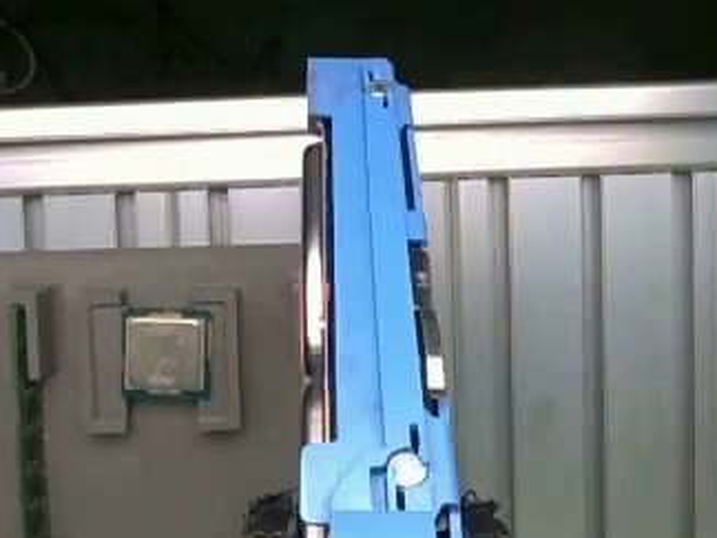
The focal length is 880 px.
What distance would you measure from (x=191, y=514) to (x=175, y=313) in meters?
0.089

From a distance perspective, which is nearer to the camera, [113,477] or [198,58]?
[113,477]

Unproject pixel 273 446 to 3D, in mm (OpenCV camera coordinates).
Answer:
(-37, 75, 374)

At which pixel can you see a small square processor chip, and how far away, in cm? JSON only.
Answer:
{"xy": [162, 353], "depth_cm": 35.7}

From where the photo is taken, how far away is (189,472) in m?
0.374

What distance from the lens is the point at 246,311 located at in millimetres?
368

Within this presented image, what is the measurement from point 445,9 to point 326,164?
41.59 inches

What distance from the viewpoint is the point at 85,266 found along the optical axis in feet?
1.192

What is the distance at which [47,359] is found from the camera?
35.2cm

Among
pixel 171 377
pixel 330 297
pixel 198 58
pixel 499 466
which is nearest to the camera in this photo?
pixel 330 297

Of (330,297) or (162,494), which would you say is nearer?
(330,297)

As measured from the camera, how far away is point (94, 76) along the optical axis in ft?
3.850

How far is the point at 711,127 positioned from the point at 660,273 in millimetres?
66

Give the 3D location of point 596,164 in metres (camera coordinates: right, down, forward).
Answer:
(0.102, -0.045, 0.379)

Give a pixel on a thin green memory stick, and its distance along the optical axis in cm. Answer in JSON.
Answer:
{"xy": [25, 423], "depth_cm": 35.0}

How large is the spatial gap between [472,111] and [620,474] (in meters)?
0.171

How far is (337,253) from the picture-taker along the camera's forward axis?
0.172 m

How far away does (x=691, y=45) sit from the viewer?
121.1cm

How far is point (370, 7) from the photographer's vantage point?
1.178 metres
